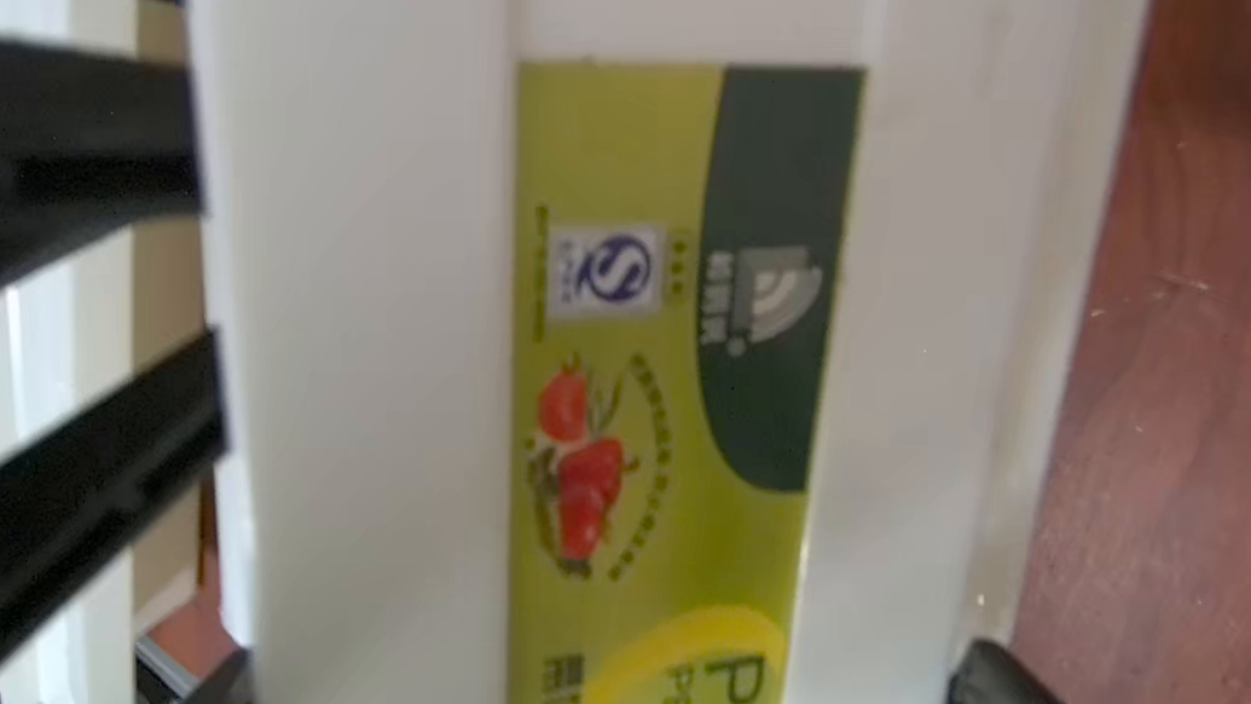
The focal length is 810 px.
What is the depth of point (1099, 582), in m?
0.169
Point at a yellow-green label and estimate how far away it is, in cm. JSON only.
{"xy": [685, 172], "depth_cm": 6.6}
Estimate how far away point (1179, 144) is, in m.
0.145
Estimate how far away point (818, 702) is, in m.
0.085
